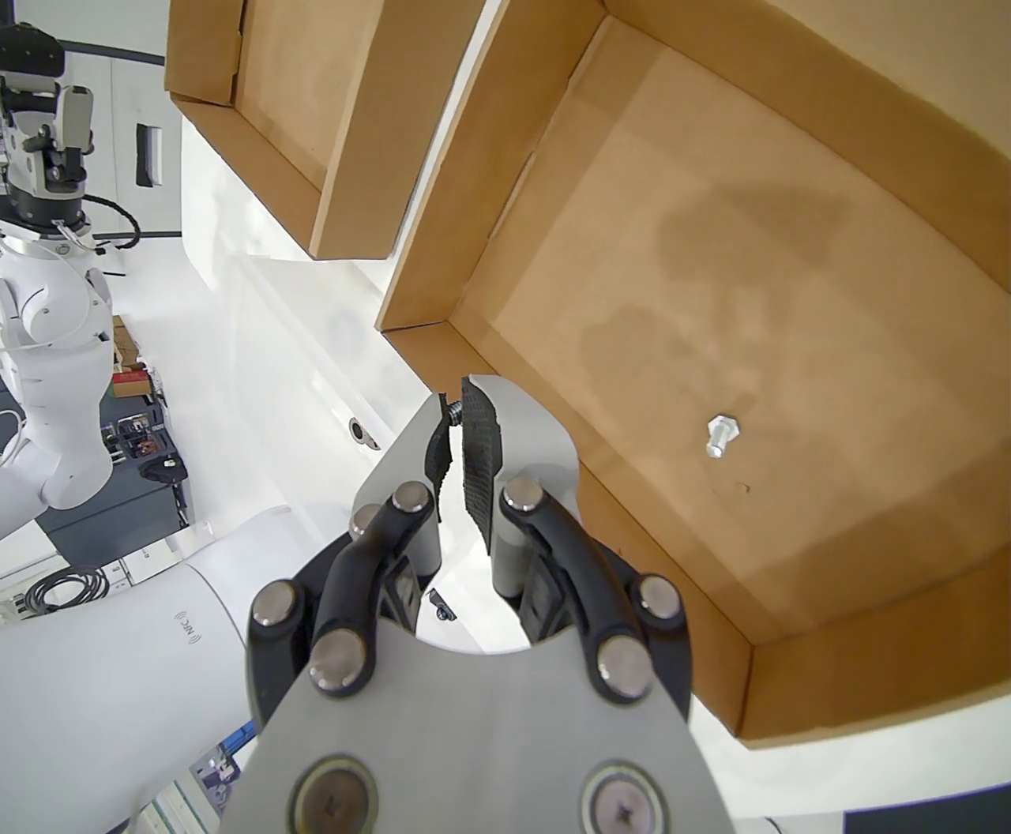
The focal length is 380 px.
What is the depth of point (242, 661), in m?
0.42
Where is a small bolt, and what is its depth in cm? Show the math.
Pixel: (724, 426)
Opposite edges: (721, 457), (724, 415)
Size in the image = √((724 - 721)² + (457 - 415)²) = 42 px
Actual size ≈ 2.2 cm
Distance = focal length × actual size / size in the image = 380 × 2.2 / 42 = 19.9 cm
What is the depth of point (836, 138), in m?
0.13
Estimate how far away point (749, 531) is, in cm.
20.7
